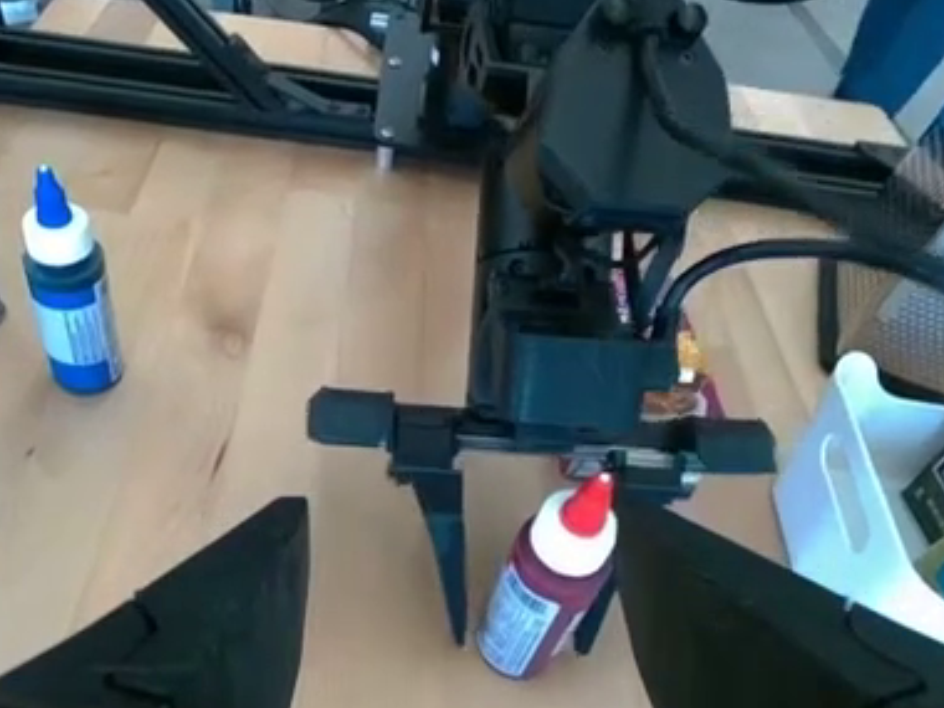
If the gripper closed right now aiming at the blue-capped bottle at (70, 291), on which side of the gripper, from the camera's view, would the blue-capped bottle at (70, 291) be left behind, left or right?
a: right b: left

b

Which side of the blue-capped bottle at (70, 291) do I put my fingers on to slide it farther from the gripper, right or left, in the camera view?
a: left b: right

b

